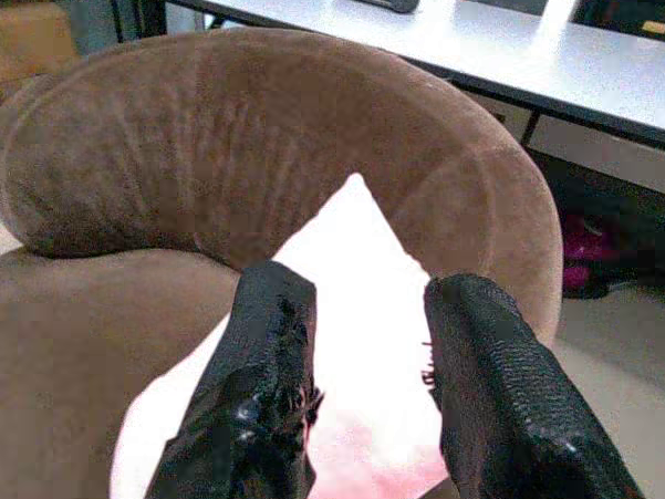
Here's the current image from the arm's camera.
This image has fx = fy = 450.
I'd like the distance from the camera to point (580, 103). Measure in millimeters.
~583 millimeters

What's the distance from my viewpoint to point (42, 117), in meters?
~0.658 meters

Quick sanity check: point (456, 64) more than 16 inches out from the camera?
Yes

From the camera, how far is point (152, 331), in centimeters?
~62.4 centimeters

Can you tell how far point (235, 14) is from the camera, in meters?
~0.817 meters

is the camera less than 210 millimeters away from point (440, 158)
No

